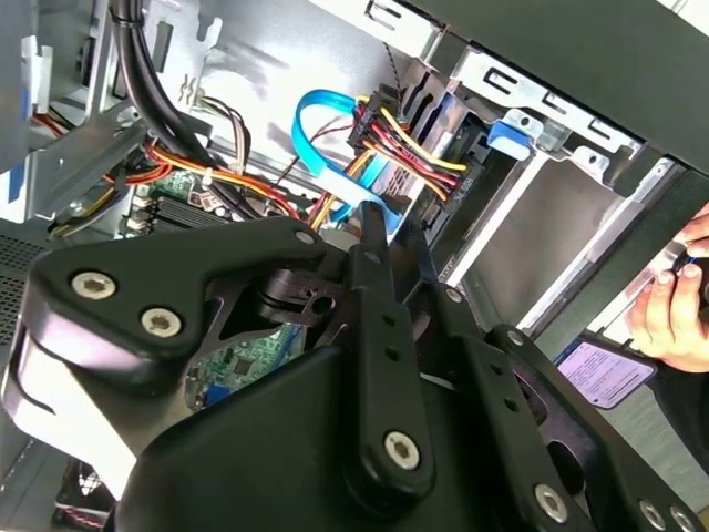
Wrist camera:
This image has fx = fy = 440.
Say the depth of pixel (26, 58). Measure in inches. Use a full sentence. From the lens, pixel (26, 58) is about 5.5 in away.
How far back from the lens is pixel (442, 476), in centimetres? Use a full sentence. The camera sees pixel (442, 476) at a depth of 7.2 cm.
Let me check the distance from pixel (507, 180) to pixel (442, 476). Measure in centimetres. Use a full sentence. As the crow flies, pixel (507, 180) to pixel (442, 476) is 15.1 cm.
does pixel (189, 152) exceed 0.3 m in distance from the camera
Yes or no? no
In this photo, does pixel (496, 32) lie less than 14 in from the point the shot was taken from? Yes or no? yes
